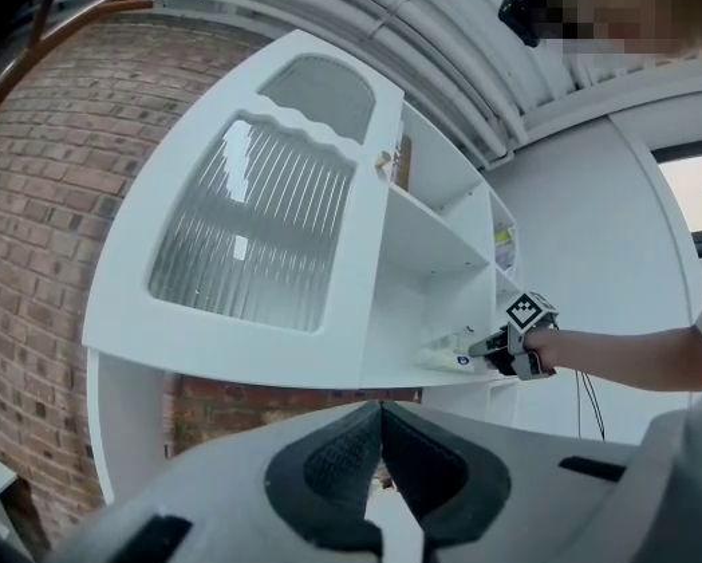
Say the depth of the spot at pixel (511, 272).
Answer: Approximately 23.8 in.
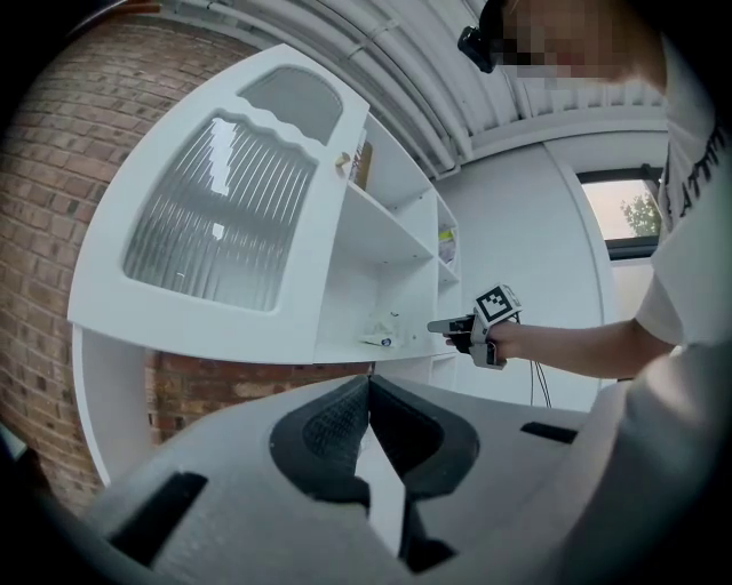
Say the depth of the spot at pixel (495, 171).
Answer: Approximately 39.1 in.
